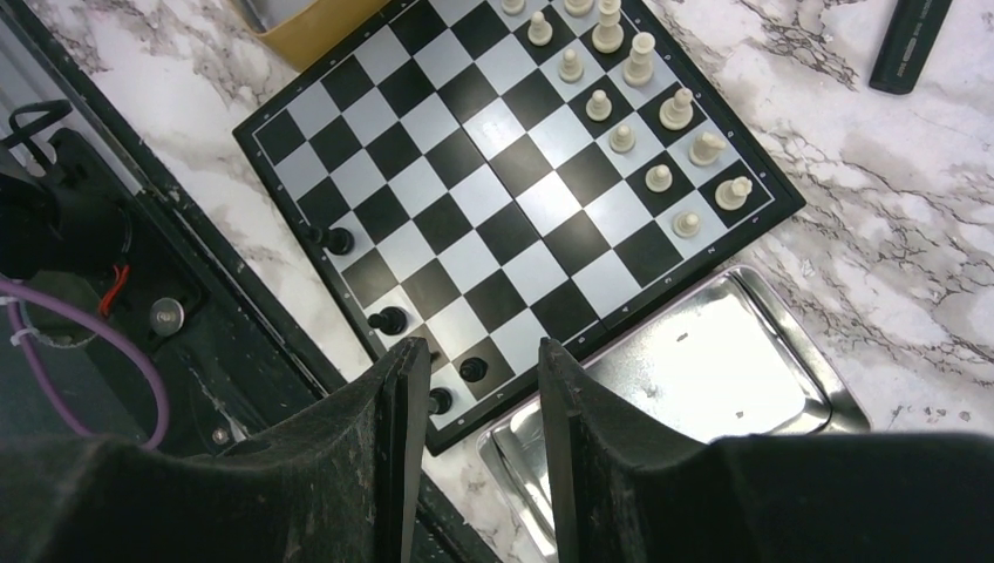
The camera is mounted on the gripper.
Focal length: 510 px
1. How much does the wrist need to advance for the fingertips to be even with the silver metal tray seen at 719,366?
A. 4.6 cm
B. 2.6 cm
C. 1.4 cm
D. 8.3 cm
D
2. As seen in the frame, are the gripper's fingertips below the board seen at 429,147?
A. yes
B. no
A
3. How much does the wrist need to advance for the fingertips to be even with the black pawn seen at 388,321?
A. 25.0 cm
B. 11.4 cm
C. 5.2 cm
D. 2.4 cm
B
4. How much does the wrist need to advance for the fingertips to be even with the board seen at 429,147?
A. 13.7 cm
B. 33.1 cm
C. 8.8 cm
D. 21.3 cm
D
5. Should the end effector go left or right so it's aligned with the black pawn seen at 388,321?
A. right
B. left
B
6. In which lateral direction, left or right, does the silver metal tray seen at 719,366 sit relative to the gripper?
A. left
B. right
B
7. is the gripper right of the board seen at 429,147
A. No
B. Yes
B
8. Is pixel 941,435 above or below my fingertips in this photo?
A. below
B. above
A
